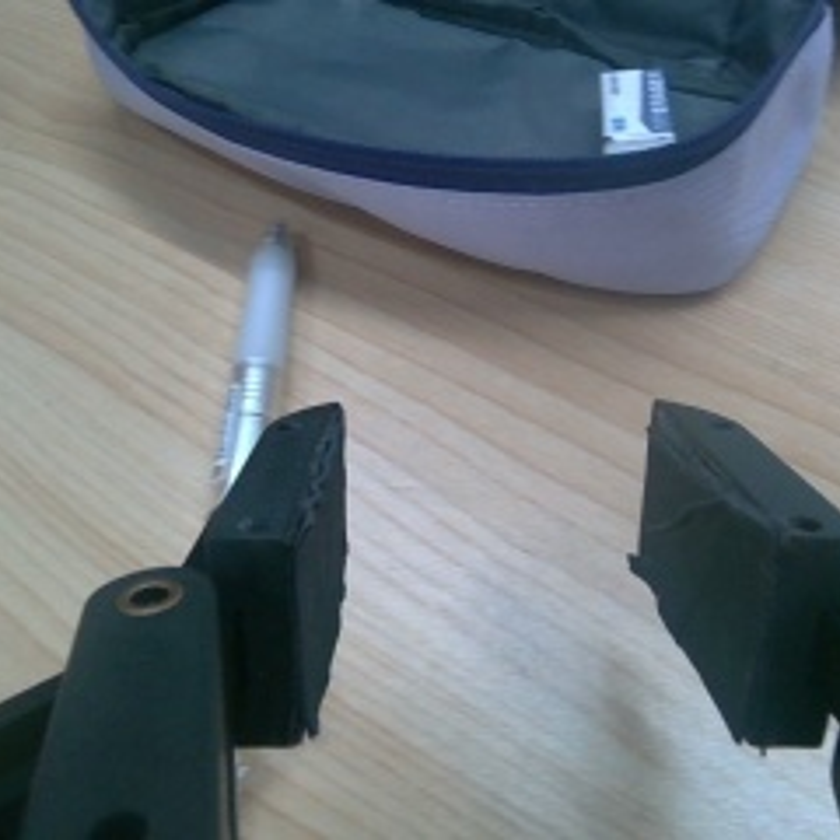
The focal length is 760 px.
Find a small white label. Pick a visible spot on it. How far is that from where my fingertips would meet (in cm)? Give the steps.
Where the fingertips would meet: at (492, 463), depth ~ 11.2 cm
Small white label: at (631, 103), depth ~ 19.8 cm
Ahead = object depth - fingertip depth = 19.8 - 11.2 = 8.6 cm
Right of the fingertips ~ 4.3 cm
Down from the fingertips ~ -8.9 cm
Straight-line distance = sqrt(ahead**2 + right**2 + down**2) = sqrt(8.6**2 + 4.3**2 + (-8.9)**2) = 13.1 cm
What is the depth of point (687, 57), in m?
0.226
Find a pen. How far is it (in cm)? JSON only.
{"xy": [253, 362], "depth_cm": 16.7}
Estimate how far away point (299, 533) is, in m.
0.073
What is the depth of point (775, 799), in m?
0.114
